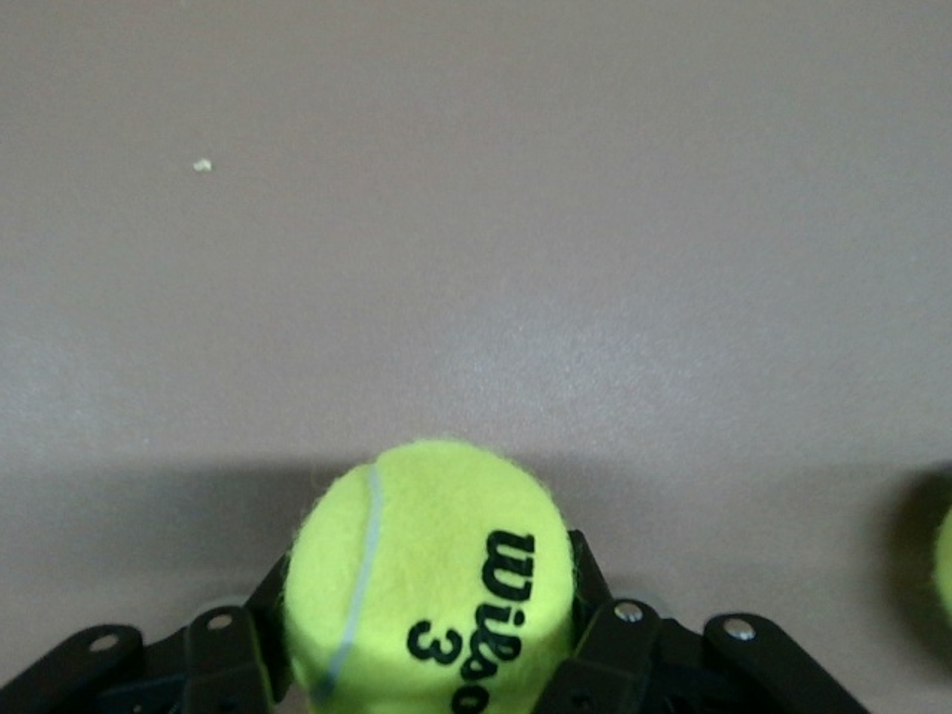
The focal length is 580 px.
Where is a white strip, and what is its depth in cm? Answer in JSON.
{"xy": [322, 692], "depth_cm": 8.8}
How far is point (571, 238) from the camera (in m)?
0.18
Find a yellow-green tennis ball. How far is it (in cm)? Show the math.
Location: (432, 580)
Edges: (286, 577), (573, 577)
Size in pixels = 573 - 286 = 287 px
Actual size ≈ 5.6 cm
Depth = focal length × actual size / size in pixels = 580 × 5.6 / 287 = 11.3 cm
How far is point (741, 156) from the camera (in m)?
0.19
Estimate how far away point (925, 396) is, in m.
0.18
